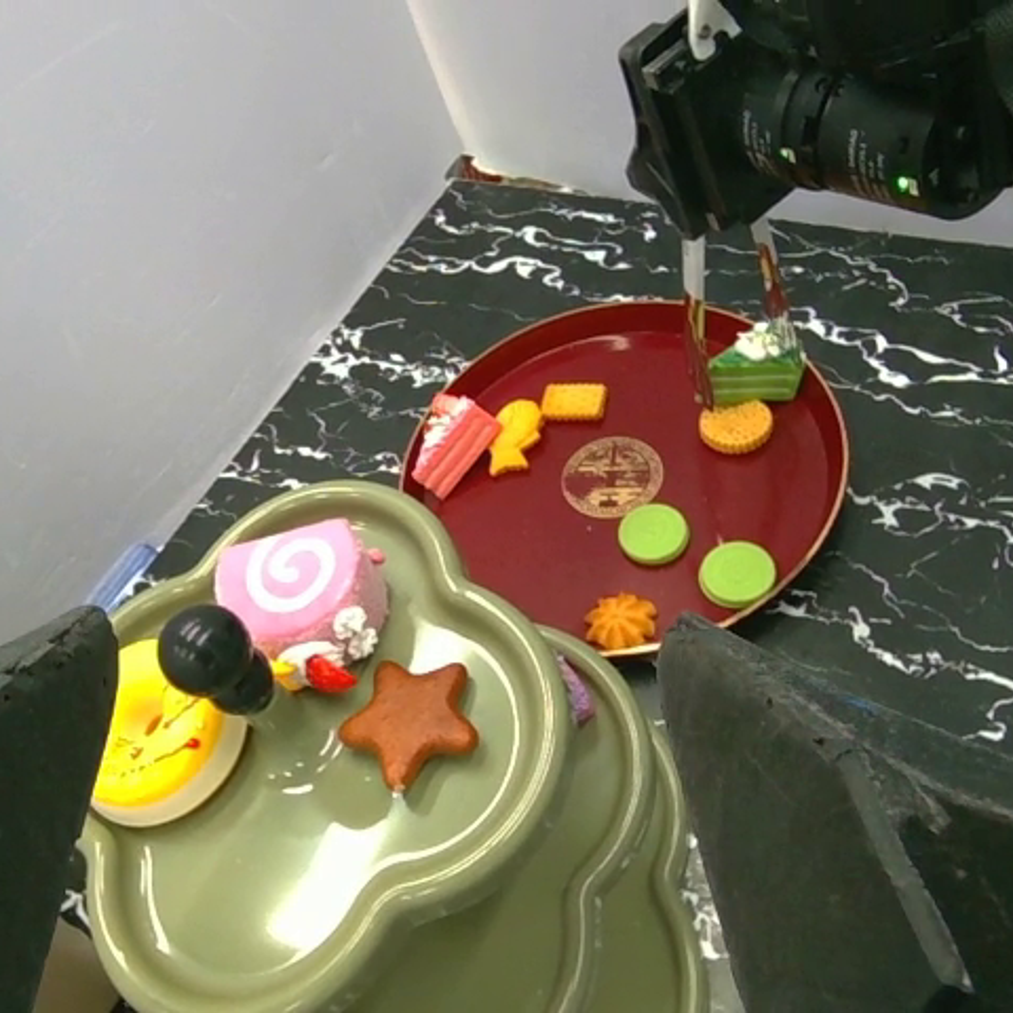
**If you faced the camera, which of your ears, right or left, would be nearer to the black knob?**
Right

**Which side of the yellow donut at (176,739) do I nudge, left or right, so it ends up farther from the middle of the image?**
Right

